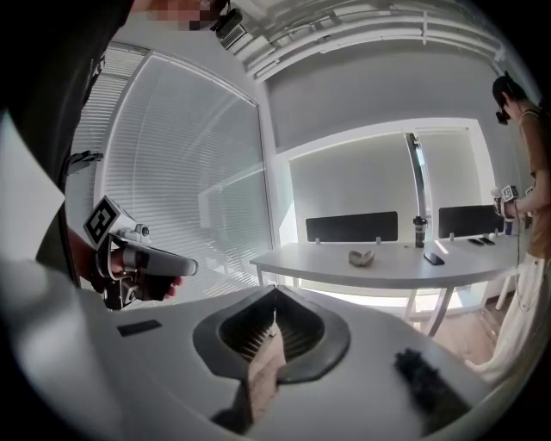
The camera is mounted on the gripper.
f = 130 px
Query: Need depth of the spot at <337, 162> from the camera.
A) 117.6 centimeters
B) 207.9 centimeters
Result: A) 117.6 centimeters
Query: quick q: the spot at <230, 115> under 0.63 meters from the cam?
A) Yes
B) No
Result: B) No
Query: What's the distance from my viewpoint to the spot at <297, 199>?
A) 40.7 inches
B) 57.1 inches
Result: B) 57.1 inches
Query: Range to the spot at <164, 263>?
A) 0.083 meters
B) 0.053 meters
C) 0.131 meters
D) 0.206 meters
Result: C) 0.131 meters
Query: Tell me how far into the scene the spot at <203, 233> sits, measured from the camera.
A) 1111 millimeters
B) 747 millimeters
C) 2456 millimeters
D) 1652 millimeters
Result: B) 747 millimeters
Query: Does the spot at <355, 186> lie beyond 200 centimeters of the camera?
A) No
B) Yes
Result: A) No
